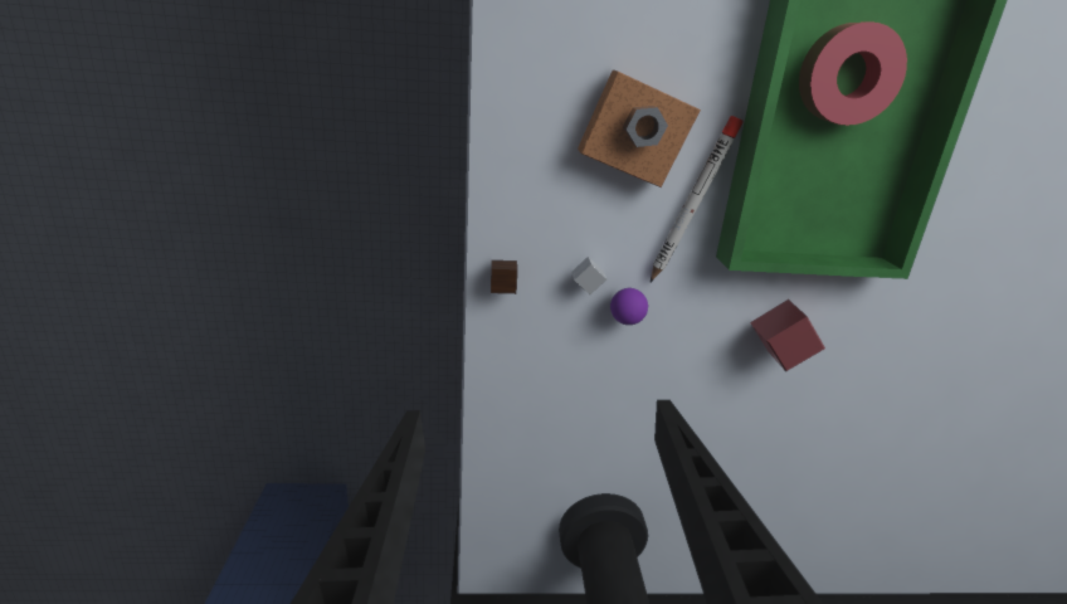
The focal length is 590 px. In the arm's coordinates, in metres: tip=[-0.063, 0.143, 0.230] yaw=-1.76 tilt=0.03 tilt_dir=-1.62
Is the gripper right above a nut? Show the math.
Nut: at (657, 128)
Going straight down, the gripper lands at: (513, 193)
Gap right in the picture ≈ 0.104 m
Gap up in the picture ≈ 0.049 m
Picture right, in the arm's axes = (cos(yaw), sin(yaw)) = (cos(-1.76), sin(-1.76)) = (-0.188, -0.982)
Picture up, in the arm's axes = (-sin(yaw), cos(yaw)) = (0.982, -0.188)
Move = gap right × picture right + gap up × picture up = 0.104 × (-0.188, -0.982) + 0.049 × (0.982, -0.188) = (0.029, -0.111) m
Goal = tip + move = (-0.063, 0.143) + (0.029, -0.111) = (-0.034, 0.032) m
Distance to move = √(0.029² + (-0.111)²) = 0.115 m
Lined up (within 0.02 m)? 0.115 ≥ 0.02, so no
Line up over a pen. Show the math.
Pen: at (696, 194)
Going straight down, the gripper lands at: (513, 193)
Gap right in the picture ≈ 0.144 m
Gap up in the picture ≈ -0.005 m
Picture right, in the arm's axes = (cos(yaw), sin(yaw)) = (cos(-1.76), sin(-1.76)) = (-0.188, -0.982)
Picture up, in the arm's axes = (-sin(yaw), cos(yaw)) = (0.982, -0.188)
Move = gap right × picture right + gap up × picture up = 0.144 × (-0.188, -0.982) + (-0.005) × (0.982, -0.188) = (-0.032, -0.140) m
Goal = tip + move = (-0.063, 0.143) + (-0.032, -0.140) = (-0.095, 0.003) m
Distance to move = √((-0.032)² + (-0.140)²) = 0.144 m
Already lined up (within 0.02 m)? 0.144 ≥ 0.02, so no
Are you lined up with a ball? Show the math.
Ball: at (629, 306)
Going straight down, the gripper lands at: (513, 193)
Gap right in the picture ≈ 0.089 m
Gap up in the picture ≈ -0.090 m
Picture right, in the arm's axes = (cos(yaw), sin(yaw)) = (cos(-1.76), sin(-1.76)) = (-0.188, -0.982)
Picture up, in the arm's axes = (-sin(yaw), cos(yaw)) = (0.982, -0.188)
Move = gap right × picture right + gap up × picture up = 0.089 × (-0.188, -0.982) + (-0.090) × (0.982, -0.188) = (-0.105, -0.070) m
Goal = tip + move = (-0.063, 0.143) + (-0.105, -0.070) = (-0.168, 0.073) m
Distance to move = √((-0.105)² + (-0.070)²) = 0.126 m
Lined up (within 0.02 m)? 0.126 ≥ 0.02, so no
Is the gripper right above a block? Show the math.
Block: at (503, 277)
Going straight down, the gripper lands at: (513, 193)
Gap right in the picture ≈ -0.011 m
Gap up in the picture ≈ -0.062 m
Picture right, in the arm's axes = (cos(yaw), sin(yaw)) = (cos(-1.76), sin(-1.76)) = (-0.188, -0.982)
Picture up, in the arm's axes = (-sin(yaw), cos(yaw)) = (0.982, -0.188)
Move = gap right × picture right + gap up × picture up = -0.011 × (-0.188, -0.982) + (-0.062) × (0.982, -0.188) = (-0.059, 0.022) m
Goal = tip + move = (-0.063, 0.143) + (-0.059, 0.022) = (-0.122, 0.165) m
Distance to move = √((-0.059)² + 0.022²) = 0.063 m
Lined up (within 0.02 m)? 0.063 ≥ 0.02, so no
